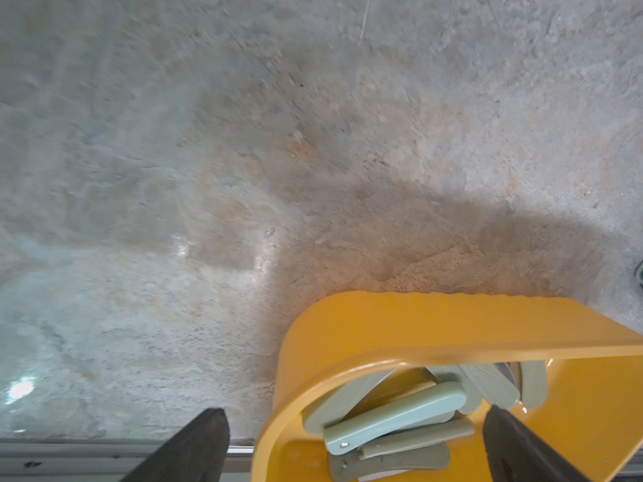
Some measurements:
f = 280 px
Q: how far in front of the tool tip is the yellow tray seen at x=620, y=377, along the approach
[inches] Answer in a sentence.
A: In the gripper's forward direction, the gap from the tips to the yellow tray seen at x=620, y=377 measures 3.0 inches.
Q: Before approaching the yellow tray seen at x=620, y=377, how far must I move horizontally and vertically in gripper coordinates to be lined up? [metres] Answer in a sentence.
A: The alignment correction needed for the yellow tray seen at x=620, y=377 in the end effector's frame is 0.184 metres right and 0.067 metres down.
